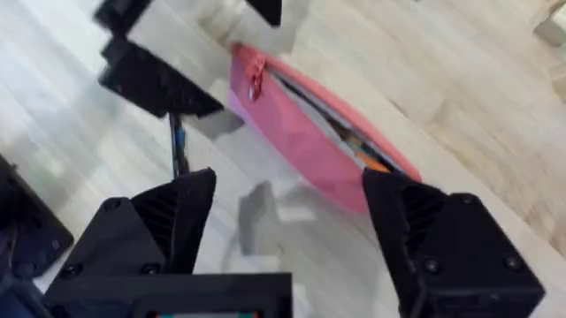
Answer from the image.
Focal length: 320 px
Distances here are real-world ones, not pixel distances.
distance the spot at pixel (275, 121) to the spot at pixel (439, 24):
0.235 metres
the spot at pixel (141, 78) depth (from camera):
0.248 metres
distance from the spot at pixel (190, 43) to the spot at pixel (153, 132):
0.119 metres
camera depth of the spot at pixel (190, 43):
0.399 metres
lens-to-spot at pixel (275, 121) distance:
0.320 metres
camera-to-spot at pixel (439, 24) distance:
0.381 metres
